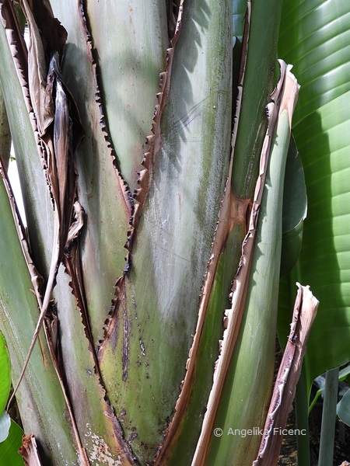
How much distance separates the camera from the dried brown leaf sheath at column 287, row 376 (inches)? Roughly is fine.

35 in

